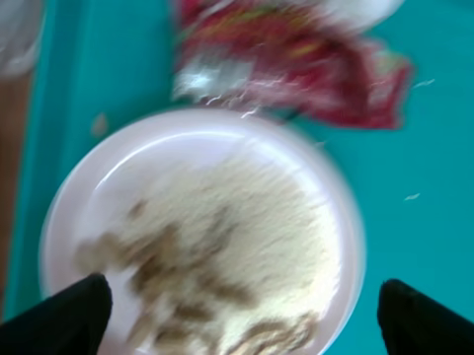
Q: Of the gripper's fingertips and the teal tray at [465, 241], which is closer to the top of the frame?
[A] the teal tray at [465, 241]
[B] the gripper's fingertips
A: A
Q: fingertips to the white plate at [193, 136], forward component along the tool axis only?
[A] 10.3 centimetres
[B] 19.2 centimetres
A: A
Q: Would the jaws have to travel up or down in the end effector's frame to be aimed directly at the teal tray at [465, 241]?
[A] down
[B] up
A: A
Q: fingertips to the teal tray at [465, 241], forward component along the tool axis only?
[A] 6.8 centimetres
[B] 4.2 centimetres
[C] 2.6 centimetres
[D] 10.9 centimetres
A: D
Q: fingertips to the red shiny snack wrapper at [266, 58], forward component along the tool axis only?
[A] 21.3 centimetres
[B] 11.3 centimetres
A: B
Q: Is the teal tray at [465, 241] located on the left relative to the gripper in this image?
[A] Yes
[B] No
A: B
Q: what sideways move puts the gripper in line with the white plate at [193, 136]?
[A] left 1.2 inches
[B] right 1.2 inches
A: A
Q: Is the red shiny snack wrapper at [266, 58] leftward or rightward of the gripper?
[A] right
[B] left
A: A
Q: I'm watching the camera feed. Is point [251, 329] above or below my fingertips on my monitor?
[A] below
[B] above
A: A
